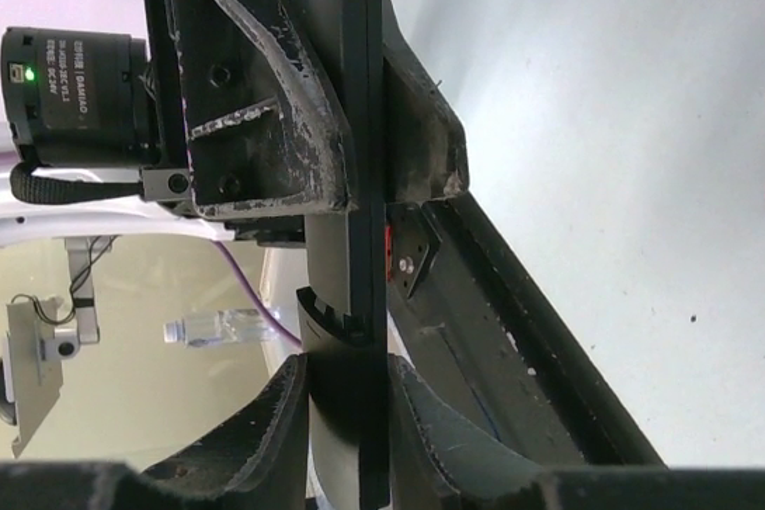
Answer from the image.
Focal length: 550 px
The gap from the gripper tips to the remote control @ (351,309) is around 33 mm.
